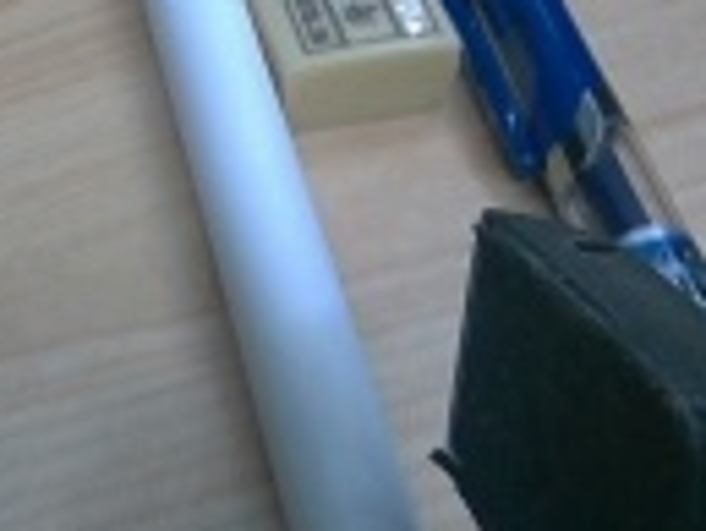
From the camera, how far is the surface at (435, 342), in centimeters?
approx. 14.3 centimeters
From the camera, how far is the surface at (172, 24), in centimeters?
approx. 15.2 centimeters
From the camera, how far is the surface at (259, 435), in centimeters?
approx. 13.2 centimeters
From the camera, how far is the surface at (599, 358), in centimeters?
approx. 8.6 centimeters
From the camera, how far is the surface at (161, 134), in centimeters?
approx. 15.5 centimeters
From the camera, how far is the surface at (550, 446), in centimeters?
approx. 9.2 centimeters
